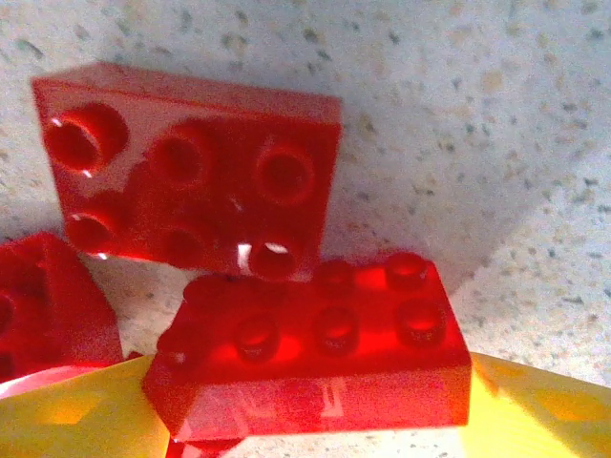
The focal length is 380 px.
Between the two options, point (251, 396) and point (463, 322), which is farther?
point (463, 322)

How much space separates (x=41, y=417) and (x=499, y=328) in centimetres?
10.7

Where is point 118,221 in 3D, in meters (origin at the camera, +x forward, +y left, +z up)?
(0.065, 0.033, 0.002)

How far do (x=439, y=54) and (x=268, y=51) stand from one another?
31 mm

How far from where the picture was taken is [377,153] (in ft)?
0.255

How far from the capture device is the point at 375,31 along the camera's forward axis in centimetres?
6.6

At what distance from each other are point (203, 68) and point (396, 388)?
0.071 m

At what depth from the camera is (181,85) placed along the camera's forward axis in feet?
0.215

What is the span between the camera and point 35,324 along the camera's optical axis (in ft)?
0.272

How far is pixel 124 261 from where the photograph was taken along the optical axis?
0.097 metres

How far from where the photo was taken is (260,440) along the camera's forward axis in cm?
13.7

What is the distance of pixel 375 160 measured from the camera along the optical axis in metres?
0.079

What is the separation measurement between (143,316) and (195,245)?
0.052 m

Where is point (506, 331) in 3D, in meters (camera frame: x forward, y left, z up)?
(0.102, -0.055, -0.027)

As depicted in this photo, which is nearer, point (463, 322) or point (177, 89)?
point (177, 89)

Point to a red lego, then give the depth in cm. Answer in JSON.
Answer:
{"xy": [316, 348], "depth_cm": 7.3}

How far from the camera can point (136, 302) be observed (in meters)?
0.104
